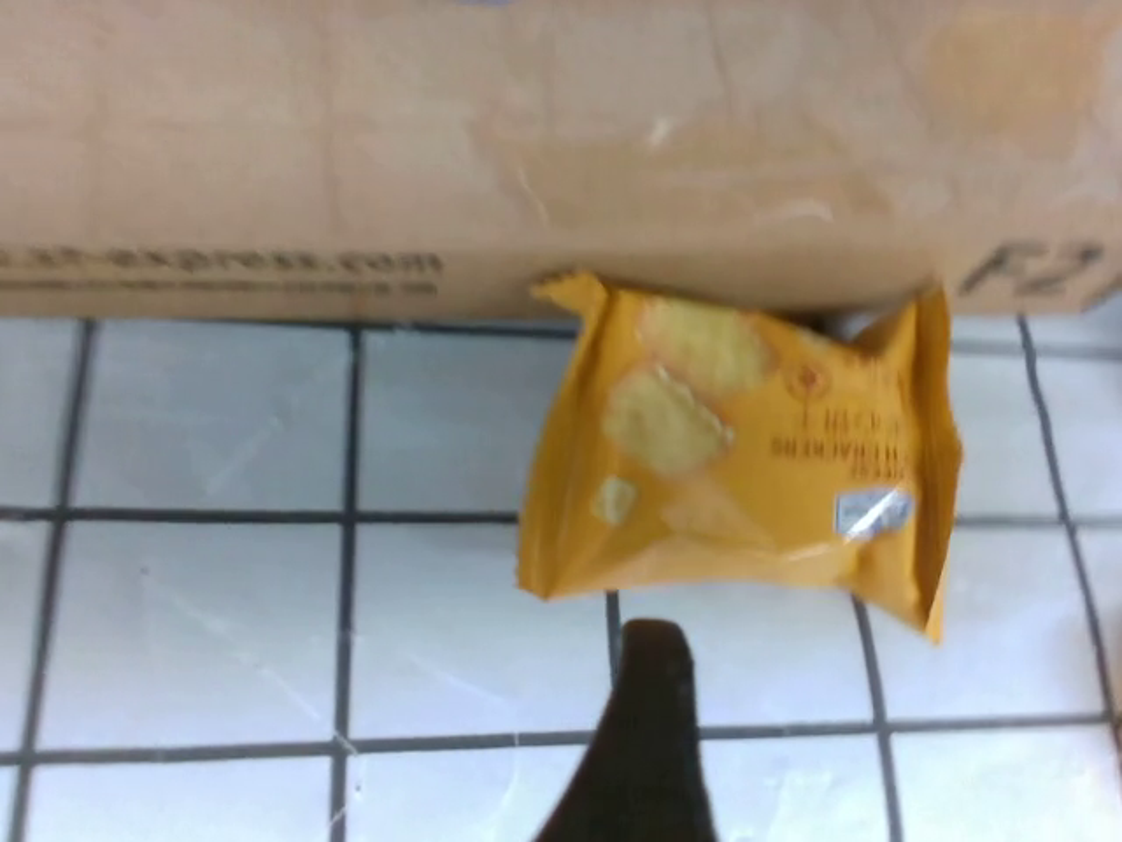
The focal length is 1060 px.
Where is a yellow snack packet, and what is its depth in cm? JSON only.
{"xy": [752, 448], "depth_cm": 18.9}
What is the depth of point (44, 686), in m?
0.179
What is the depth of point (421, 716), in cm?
18.7
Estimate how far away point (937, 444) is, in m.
0.199
